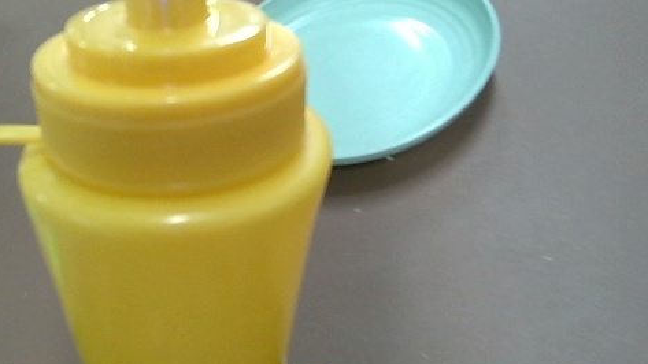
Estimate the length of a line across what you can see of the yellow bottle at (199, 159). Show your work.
Actual size ≈ 3.8 cm
Edges: (41, 139), (326, 175)
Size in pixels = sqrt((326 - 41)^2 + (175 - 139)^2) = 287 px
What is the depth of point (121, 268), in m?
0.064
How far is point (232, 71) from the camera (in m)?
0.065
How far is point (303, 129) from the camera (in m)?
0.071
